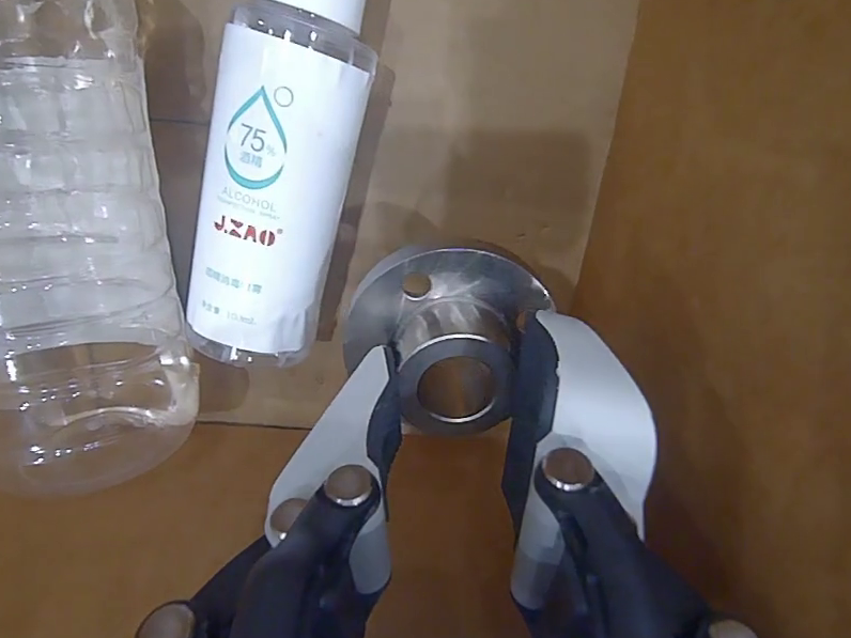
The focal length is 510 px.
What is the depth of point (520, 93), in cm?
16.1
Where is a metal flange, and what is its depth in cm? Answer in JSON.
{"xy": [447, 309], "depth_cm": 12.8}
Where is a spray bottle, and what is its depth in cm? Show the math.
Location: (295, 66)
Edge pixels: (217, 72), (367, 102)
Size in the image = √((367 - 217)² + (102 - 72)²) = 153 px
Physical size ≈ 3.7 cm
Depth = focal length · physical size / size in the image = 510 · 3.7 / 153 = 12.3 cm
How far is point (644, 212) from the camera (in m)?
0.141
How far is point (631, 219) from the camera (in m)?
0.149
